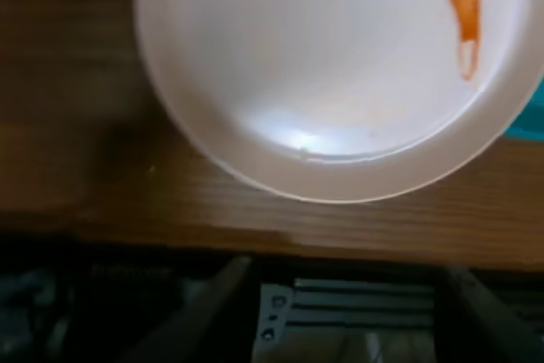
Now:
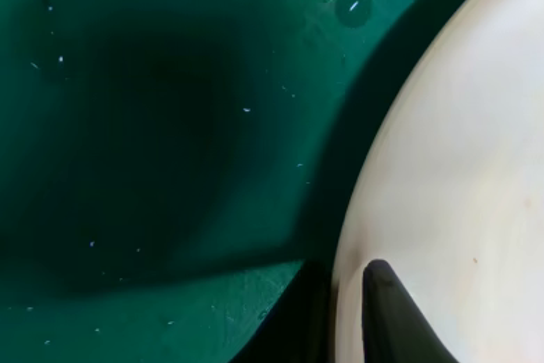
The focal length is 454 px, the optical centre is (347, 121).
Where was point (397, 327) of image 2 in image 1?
on the gripper
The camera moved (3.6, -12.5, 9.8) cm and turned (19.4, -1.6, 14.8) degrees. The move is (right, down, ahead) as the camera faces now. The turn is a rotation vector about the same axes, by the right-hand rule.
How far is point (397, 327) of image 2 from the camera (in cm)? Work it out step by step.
In image 1: it moves with the camera, so can't triangulate
Depth ≈ 6.5 cm
